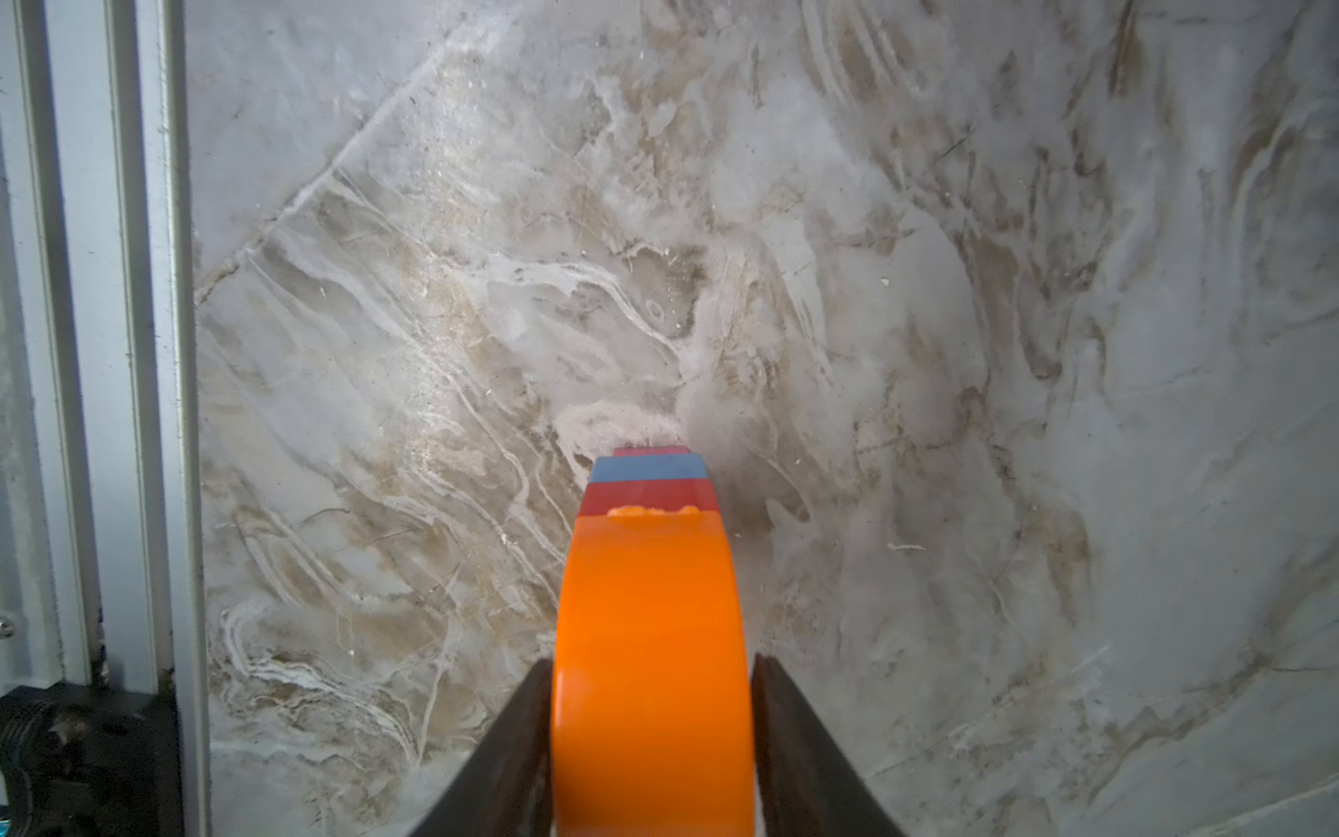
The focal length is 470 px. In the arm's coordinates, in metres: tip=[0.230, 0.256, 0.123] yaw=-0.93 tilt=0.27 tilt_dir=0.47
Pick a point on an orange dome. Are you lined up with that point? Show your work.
Orange dome: at (651, 616)
Spot straight below the gripper: (662, 683)
Error right in the picture ~ -0.002 m
Error up in the picture ~ 0.019 m
Picture right, in the arm's axes = (cos(yaw), sin(yaw)) = (cos(-0.93), sin(-0.93)) = (0.598, -0.802)
Picture up, in the arm's axes = (-sin(yaw), cos(yaw)) = (0.802, 0.598)
Move = error right * picture right + error up * picture up = -0.002 * (0.598, -0.802) + 0.019 * (0.802, 0.598) = (0.014, 0.013) m
Goal = tip + move = (0.230, 0.256) + (0.014, 0.013) = (0.244, 0.269) m
Length of the move = sqrt(0.014**2 + 0.013**2) = 0.019 m
Lined up (within 0.02 m)? 0.019 < 0.02, so yes
